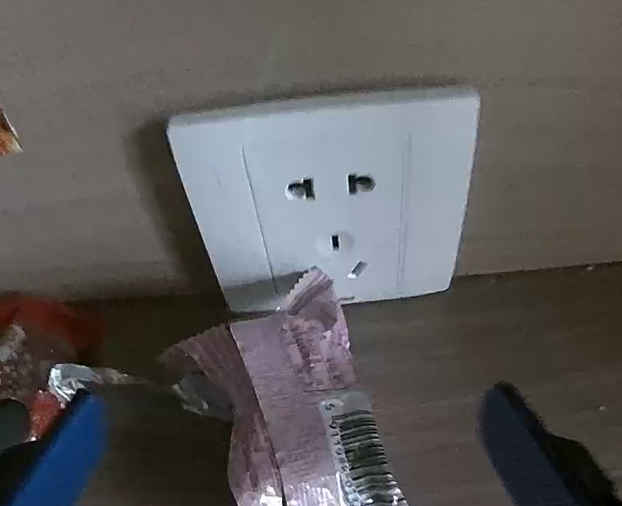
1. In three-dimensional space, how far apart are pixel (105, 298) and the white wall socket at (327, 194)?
11.1 cm
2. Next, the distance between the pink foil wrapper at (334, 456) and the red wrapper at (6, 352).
12.7 cm
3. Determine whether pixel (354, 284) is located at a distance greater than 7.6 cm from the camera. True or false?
True
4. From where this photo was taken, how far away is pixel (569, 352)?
15.9 cm
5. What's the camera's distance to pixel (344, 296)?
17.7 cm
